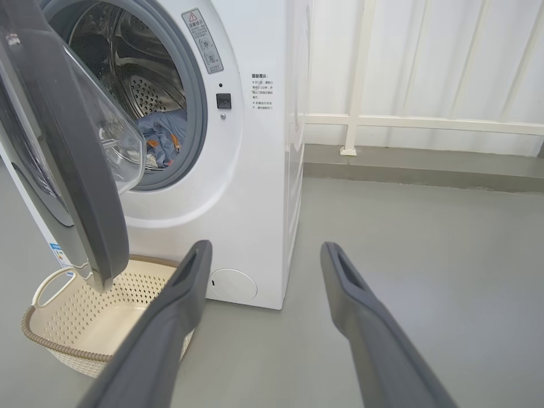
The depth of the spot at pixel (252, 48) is 332mm.
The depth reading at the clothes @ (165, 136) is 551mm.
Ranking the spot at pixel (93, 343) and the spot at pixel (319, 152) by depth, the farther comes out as the spot at pixel (319, 152).
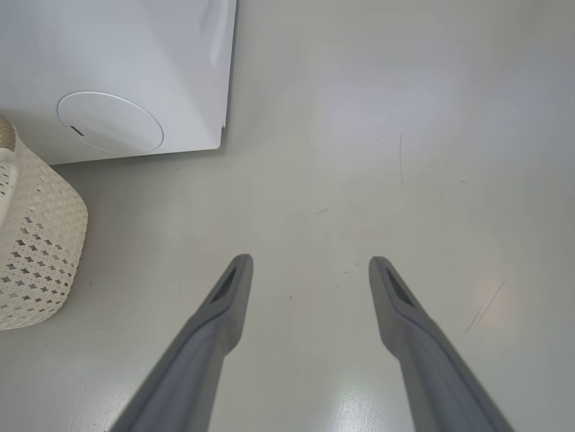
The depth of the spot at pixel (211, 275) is 312mm.
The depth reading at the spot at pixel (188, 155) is 379mm.
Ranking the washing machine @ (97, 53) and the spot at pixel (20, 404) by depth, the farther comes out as the spot at pixel (20, 404).
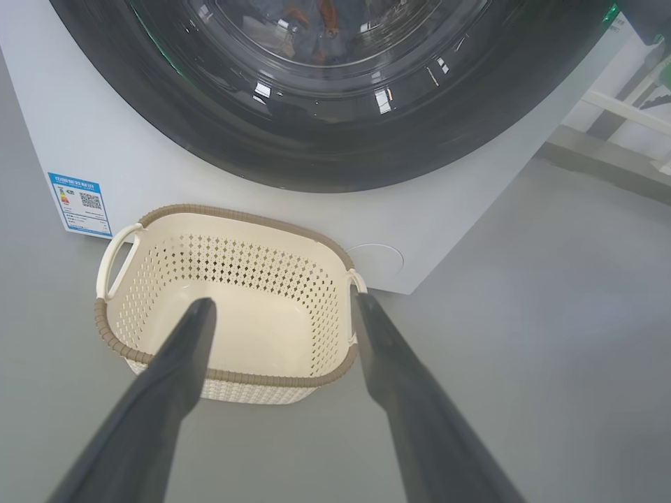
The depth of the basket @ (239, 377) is 299mm.
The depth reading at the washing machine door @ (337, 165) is 342mm.
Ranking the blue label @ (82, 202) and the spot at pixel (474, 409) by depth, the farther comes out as the spot at pixel (474, 409).
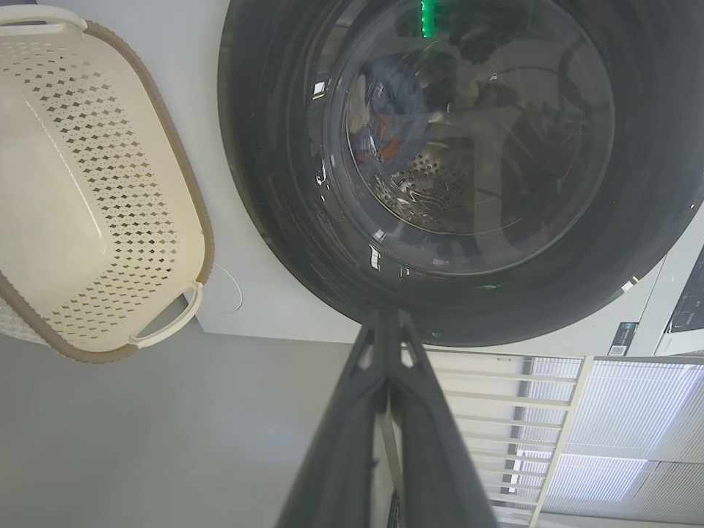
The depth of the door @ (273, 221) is 394mm.
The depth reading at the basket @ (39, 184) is 398mm.
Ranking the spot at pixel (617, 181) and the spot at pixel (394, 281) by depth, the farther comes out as the spot at pixel (394, 281).
